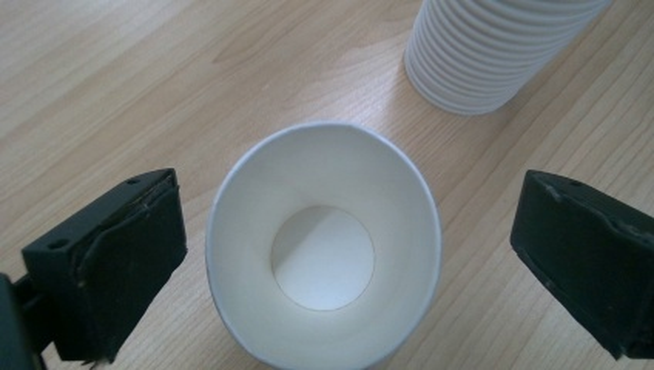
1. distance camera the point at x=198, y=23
8.6 inches
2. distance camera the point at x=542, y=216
3.2 inches
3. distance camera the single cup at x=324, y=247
7.0 inches
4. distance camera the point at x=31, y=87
8.0 inches
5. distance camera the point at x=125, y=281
2.7 inches
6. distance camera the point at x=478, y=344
6.5 inches
